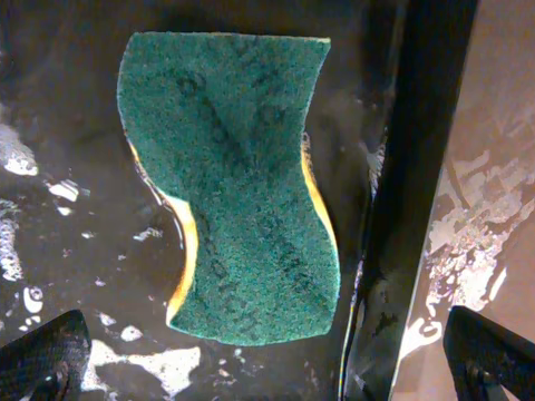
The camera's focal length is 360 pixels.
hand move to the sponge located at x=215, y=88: left by 1.7 cm, up by 5.3 cm, forward by 5.3 cm
